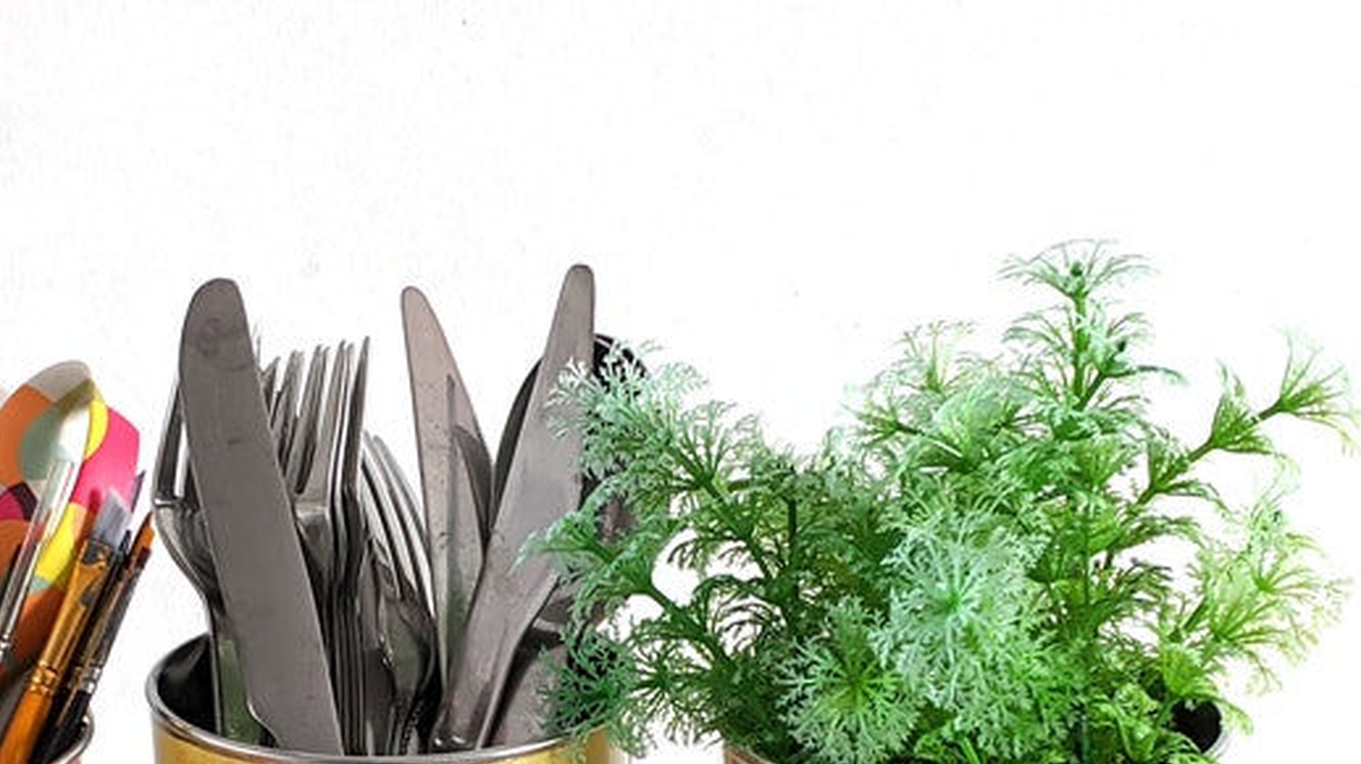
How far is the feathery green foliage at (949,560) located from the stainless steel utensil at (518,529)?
98 millimetres
